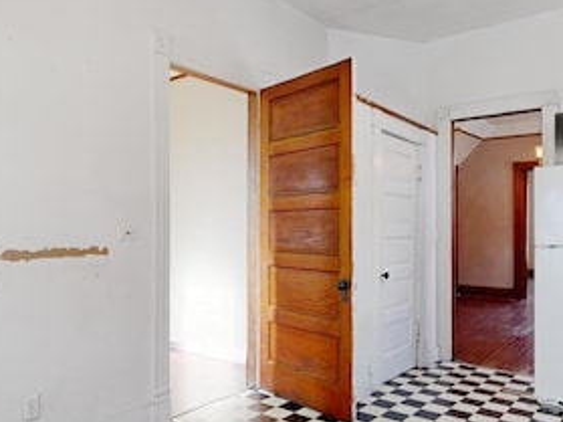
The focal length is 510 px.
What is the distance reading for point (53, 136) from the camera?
2461 millimetres

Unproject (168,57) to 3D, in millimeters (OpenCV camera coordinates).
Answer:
(-684, -913, 3026)

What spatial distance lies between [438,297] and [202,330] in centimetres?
223

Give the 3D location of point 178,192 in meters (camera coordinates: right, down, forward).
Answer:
(-1.03, -0.17, 4.97)

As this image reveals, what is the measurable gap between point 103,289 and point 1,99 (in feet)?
3.49

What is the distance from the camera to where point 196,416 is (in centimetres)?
318

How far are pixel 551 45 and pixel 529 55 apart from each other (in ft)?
0.56

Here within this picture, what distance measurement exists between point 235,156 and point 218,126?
382 mm

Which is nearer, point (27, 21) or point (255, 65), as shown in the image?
point (27, 21)

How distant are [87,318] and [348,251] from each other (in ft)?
4.94

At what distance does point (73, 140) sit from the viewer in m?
2.55

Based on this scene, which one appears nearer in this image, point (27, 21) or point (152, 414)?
point (27, 21)

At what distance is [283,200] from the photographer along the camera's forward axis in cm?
352

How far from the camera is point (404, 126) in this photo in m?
4.27

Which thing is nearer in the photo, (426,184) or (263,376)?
(263,376)

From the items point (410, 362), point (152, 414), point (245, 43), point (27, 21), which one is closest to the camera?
point (27, 21)

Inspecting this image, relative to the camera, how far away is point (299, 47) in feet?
13.7

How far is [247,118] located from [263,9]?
80 centimetres

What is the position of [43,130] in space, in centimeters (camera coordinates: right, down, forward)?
(-116, -39, 242)

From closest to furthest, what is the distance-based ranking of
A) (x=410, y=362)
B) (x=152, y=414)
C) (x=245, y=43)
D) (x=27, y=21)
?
(x=27, y=21), (x=152, y=414), (x=245, y=43), (x=410, y=362)

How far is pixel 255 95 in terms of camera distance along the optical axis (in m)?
3.74

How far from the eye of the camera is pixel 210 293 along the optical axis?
15.5 ft

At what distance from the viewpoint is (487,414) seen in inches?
131
